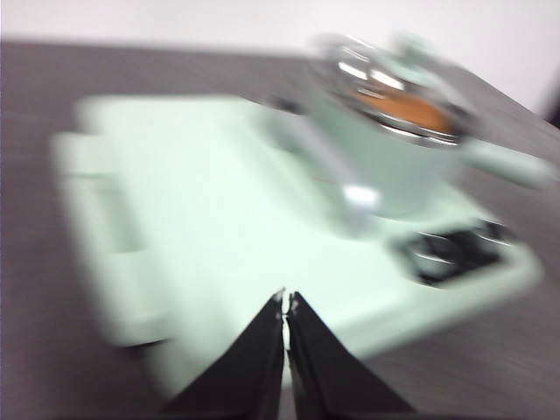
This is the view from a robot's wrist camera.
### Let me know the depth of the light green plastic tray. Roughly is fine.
26 cm

